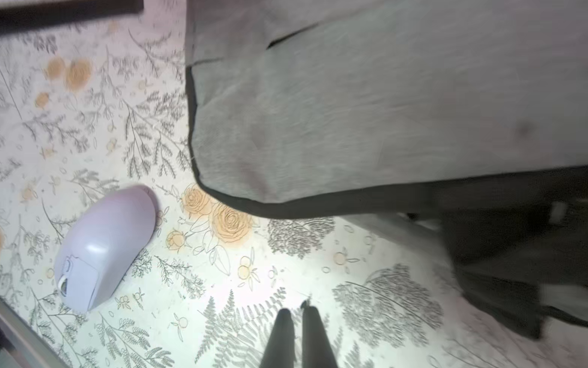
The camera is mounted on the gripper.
the mouse at pixel 104,247 depth (from camera):
0.210 m
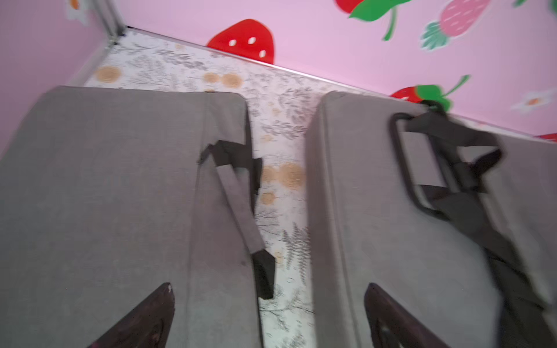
the grey flap strip at pixel 238,208 depth (from camera):
0.231 m
